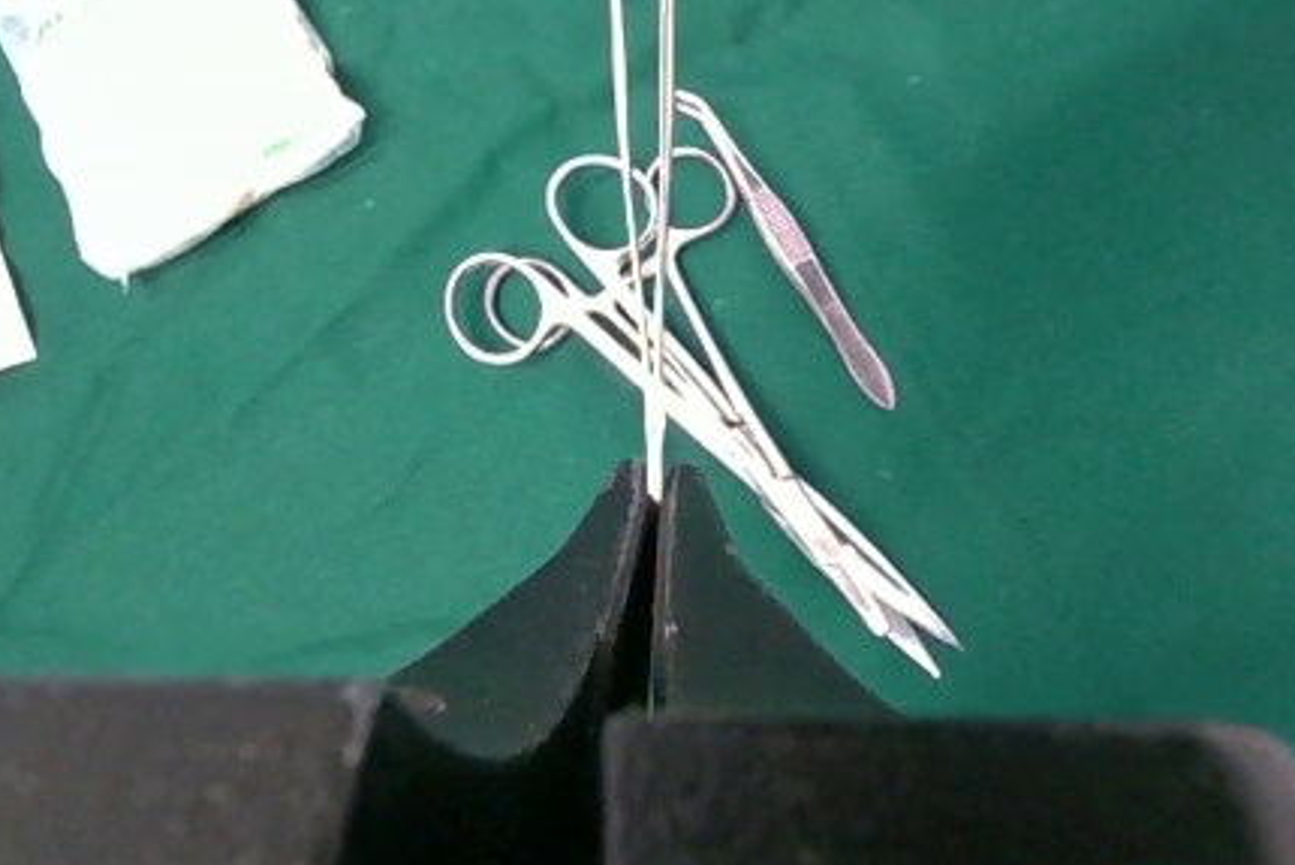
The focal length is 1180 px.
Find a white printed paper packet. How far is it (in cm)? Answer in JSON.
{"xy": [176, 73], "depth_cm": 33.3}
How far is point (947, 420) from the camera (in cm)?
29.5
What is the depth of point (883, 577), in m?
0.29
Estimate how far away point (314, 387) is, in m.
0.32
